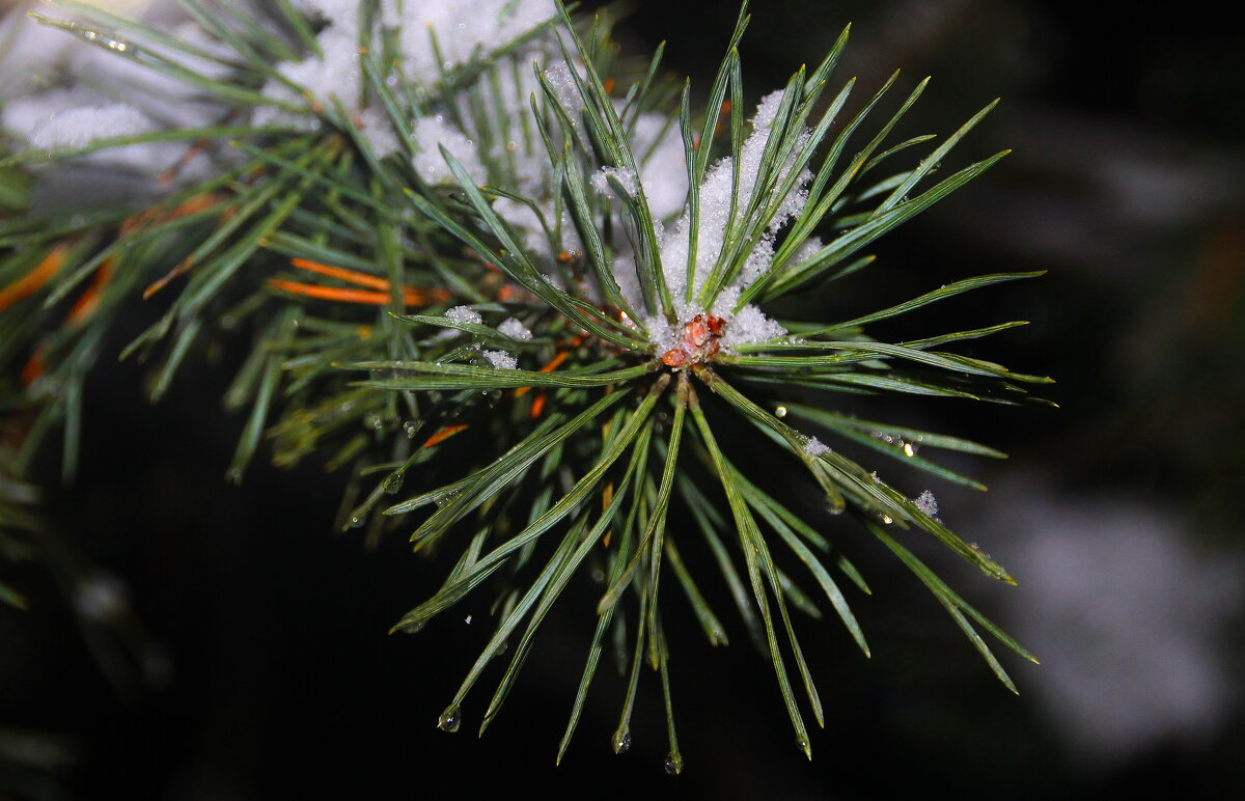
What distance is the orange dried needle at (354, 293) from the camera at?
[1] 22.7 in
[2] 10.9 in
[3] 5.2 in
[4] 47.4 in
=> [3] 5.2 in
